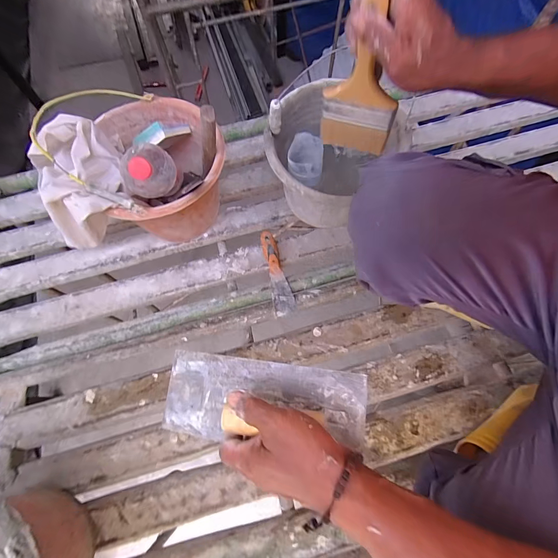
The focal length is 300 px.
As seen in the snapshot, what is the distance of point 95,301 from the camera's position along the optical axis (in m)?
0.672

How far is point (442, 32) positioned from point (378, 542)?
1.408 feet

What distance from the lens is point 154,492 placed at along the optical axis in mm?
534

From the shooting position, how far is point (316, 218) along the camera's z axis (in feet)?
2.141

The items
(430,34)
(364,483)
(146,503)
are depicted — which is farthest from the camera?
(146,503)

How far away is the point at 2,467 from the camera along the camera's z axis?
547 millimetres

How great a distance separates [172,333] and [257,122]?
614mm

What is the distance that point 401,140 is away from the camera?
1.865 ft

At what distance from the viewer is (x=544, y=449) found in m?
0.302

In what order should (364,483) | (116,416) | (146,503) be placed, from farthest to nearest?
1. (116,416)
2. (146,503)
3. (364,483)

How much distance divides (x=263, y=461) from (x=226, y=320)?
0.413 metres

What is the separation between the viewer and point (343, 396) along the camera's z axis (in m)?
0.342

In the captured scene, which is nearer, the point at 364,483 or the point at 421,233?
the point at 364,483

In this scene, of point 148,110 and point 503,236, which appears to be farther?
point 148,110

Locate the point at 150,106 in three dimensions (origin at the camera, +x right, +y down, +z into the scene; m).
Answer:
(-0.263, -0.353, 0.609)

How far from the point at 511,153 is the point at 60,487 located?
1.218 m

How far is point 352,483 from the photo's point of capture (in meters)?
0.224

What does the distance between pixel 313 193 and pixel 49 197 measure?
0.433 metres

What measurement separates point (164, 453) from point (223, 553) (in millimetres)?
185

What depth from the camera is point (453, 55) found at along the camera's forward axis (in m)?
0.297

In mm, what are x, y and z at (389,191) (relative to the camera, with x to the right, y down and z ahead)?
(114, -91, 309)

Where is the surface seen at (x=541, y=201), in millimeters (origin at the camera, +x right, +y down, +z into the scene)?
(256, -76, 295)

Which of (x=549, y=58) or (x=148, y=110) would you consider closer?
(x=549, y=58)
